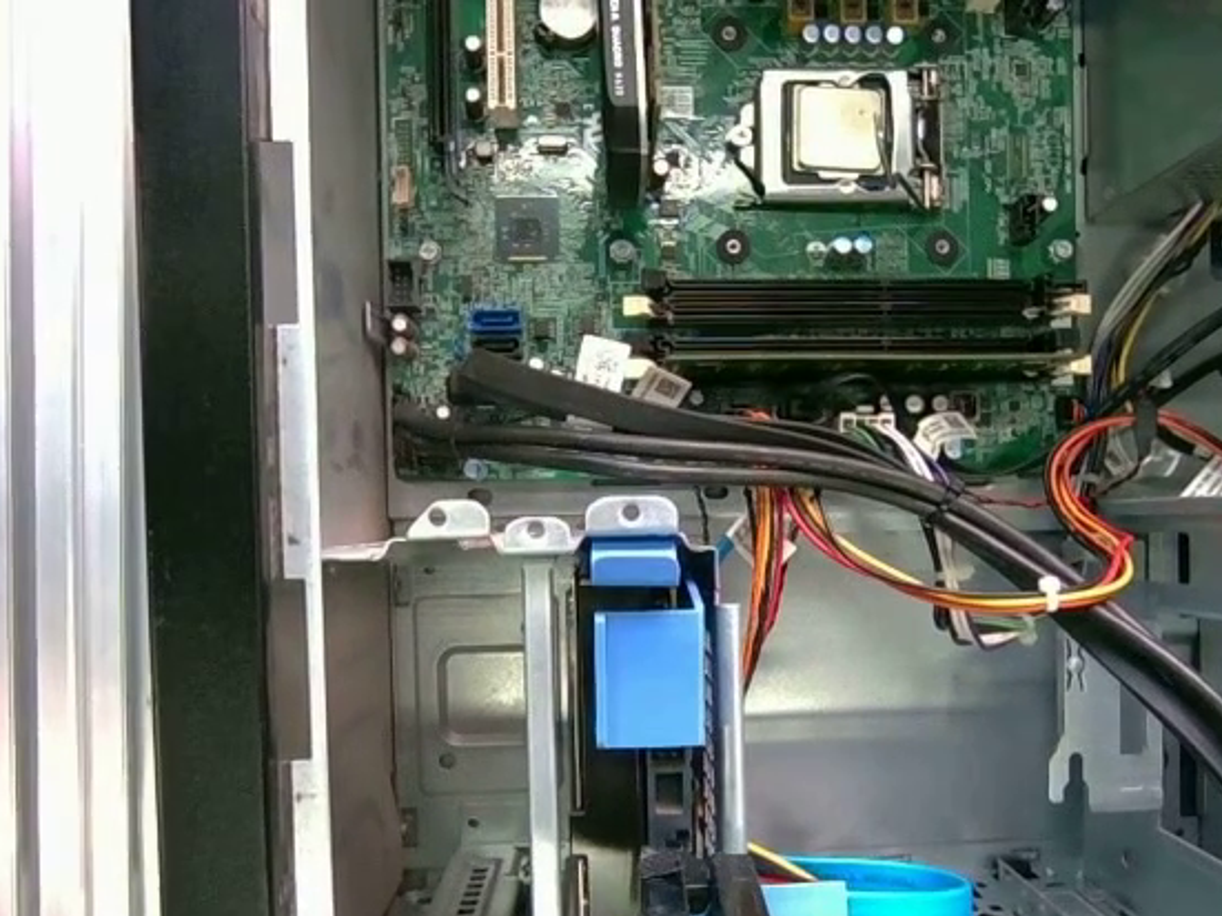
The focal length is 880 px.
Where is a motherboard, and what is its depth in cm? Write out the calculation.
Position in the image: (721, 205)
Endpoints: (384, 231), (1074, 231)
Size in the image = 1074 - 384 = 690 px
True size ≈ 24.4 cm
Distance from the camera = focal length * true size / size in the image = 880 * 24.4 / 690 = 31.1 cm
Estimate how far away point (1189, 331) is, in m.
0.299
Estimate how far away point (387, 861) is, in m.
0.282
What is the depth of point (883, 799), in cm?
32.9
